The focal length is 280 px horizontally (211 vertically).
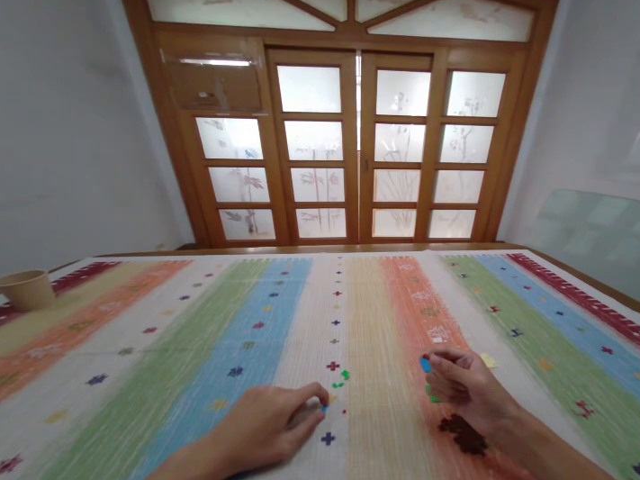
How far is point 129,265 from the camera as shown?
96.0cm

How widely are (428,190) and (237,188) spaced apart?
1539mm

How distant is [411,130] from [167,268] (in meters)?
1.933

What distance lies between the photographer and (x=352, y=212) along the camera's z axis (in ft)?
8.133

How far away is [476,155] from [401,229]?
3.391ft

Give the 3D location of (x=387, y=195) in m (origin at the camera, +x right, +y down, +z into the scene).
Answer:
(0.571, -0.507, 2.312)

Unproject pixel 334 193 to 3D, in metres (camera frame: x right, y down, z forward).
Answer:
(0.125, -0.516, 2.355)

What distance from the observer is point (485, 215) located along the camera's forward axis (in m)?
2.295

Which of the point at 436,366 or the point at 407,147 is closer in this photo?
the point at 436,366

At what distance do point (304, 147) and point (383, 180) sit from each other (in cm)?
70.6

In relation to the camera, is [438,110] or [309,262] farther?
[438,110]

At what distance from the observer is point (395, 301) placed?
630 millimetres

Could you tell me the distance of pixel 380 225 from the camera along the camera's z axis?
8.129 feet

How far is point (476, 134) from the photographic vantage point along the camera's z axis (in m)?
1.912

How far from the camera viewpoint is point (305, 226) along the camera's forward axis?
2577 millimetres

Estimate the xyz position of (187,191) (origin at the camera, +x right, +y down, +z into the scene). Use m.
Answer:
(-0.997, -0.505, 2.398)

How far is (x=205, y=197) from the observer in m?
2.374

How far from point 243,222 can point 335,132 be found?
50.56 inches

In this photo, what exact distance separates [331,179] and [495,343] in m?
2.038

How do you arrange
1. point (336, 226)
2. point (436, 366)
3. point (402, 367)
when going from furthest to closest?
point (336, 226)
point (402, 367)
point (436, 366)

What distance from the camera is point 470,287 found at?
66.4cm

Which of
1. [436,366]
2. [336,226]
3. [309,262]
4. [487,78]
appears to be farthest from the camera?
[336,226]

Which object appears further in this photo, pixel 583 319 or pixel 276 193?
pixel 276 193
